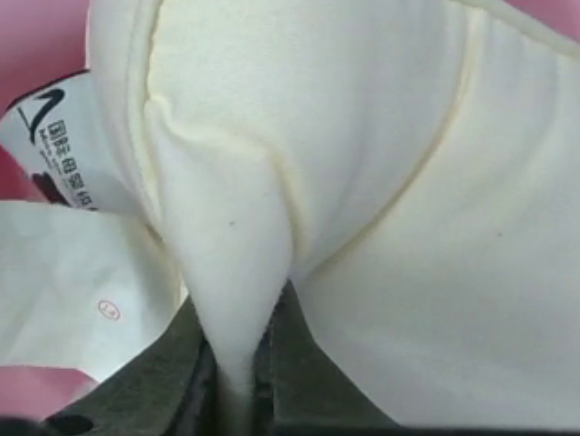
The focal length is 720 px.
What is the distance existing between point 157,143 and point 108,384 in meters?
0.04

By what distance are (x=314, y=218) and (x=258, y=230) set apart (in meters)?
0.02

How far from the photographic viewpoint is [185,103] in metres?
0.12

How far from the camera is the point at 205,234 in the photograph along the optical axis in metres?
0.12

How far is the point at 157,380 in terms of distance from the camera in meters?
0.09

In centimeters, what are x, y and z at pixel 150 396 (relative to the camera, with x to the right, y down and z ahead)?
(-1.6, 2.1, 8.4)

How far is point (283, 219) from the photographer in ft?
0.41

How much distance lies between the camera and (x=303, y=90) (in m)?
0.13

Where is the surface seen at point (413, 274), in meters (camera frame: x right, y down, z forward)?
(0.029, 0.013, 0.170)

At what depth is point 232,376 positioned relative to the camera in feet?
0.34

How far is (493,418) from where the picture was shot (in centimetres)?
17.6

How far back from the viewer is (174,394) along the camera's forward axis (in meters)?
0.08

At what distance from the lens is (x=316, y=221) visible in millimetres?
133

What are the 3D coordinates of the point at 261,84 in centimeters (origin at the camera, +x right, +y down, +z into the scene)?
(-0.5, -2.3, 12.4)
